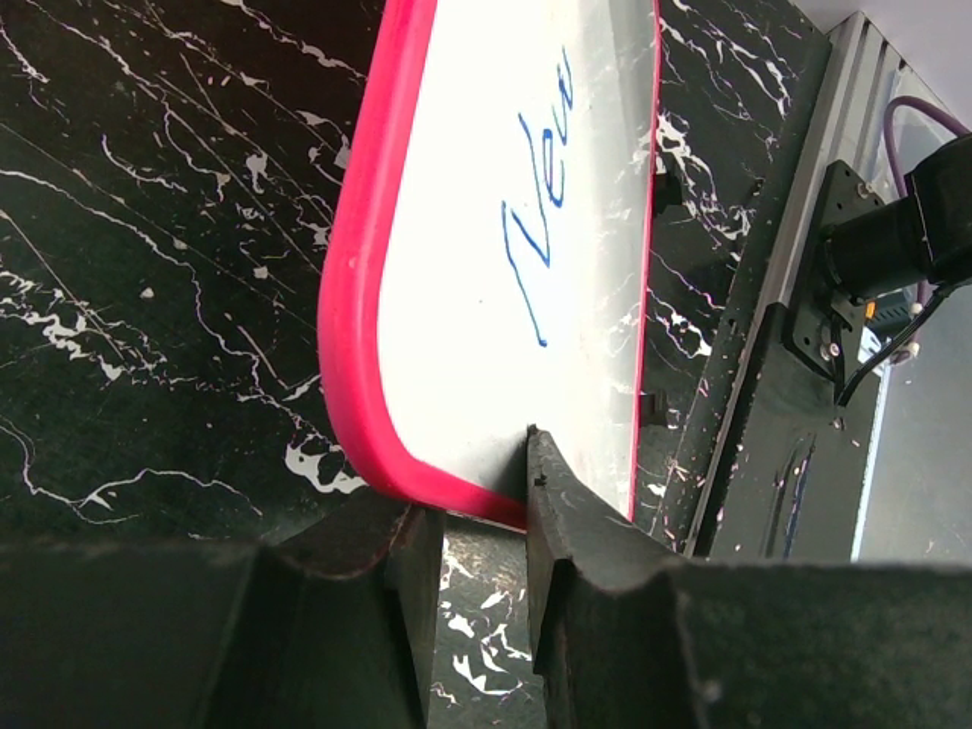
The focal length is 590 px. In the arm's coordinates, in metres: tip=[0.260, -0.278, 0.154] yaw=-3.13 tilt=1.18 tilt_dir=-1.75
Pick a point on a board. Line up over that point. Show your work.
Board: at (480, 312)
Spot straight below the gripper: (352, 485)
Offset right in the picture: about -0.019 m (measured parallel to the ground, though from here the point appears right of the landing spot)
Offset up in the picture: about 0.019 m
Picture right, in the arm's axes = (cos(yaw), sin(yaw)) = (cos(-3.13), sin(-3.13)) = (-1.000, -0.012)
Picture up, in the arm's axes = (-sin(yaw), cos(yaw)) = (0.012, -1.000)
Move = offset right * picture right + offset up * picture up = -0.019 * (-1.000, -0.012) + 0.019 * (0.012, -1.000) = (0.019, -0.019) m
Goal = tip + move = (0.260, -0.278) + (0.019, -0.019) = (0.279, -0.297) m
Length of the move = sqrt(0.019^2 + (-0.019)^2) = 0.027 m
Lined up before moving (within 0.02 m)? 0.027 >= 0.02, so no
